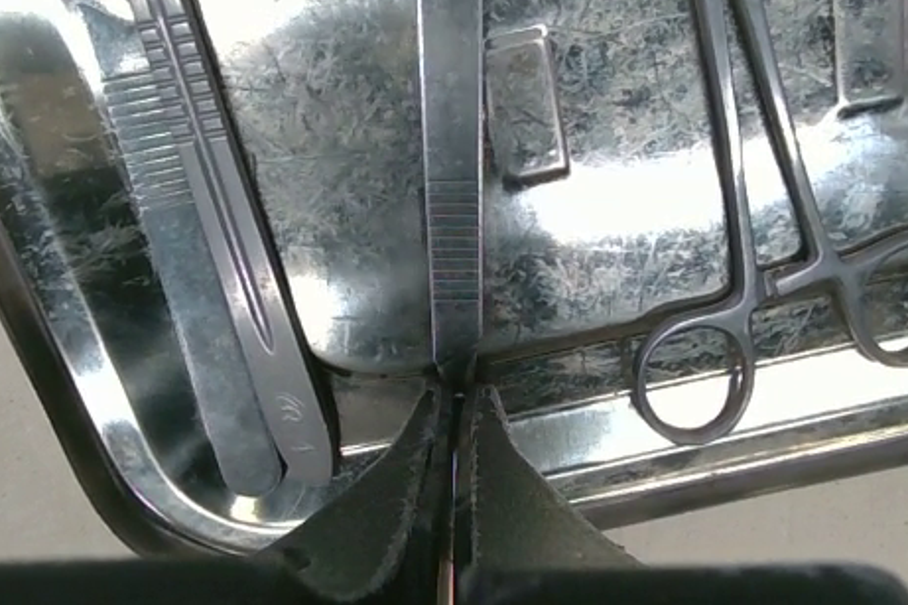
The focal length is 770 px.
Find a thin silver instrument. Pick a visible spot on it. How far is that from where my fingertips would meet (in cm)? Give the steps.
Where the fingertips would meet: pixel (464, 395), depth ≈ 14.8 cm
Thin silver instrument: pixel (164, 95), depth ≈ 12.4 cm
Ahead = object depth - fingertip depth = 12.4 - 14.8 = -2.4 cm
Right of the fingertips ≈ -4.7 cm
Down from the fingertips ≈ -5.2 cm
Distance = √(ahead² + right² + down²) = √((-2.4)² + (-4.7)² + (-5.2)²) = 7.4 cm
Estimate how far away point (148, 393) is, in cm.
14.0
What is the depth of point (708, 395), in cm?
14.9
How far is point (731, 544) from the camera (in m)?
0.17
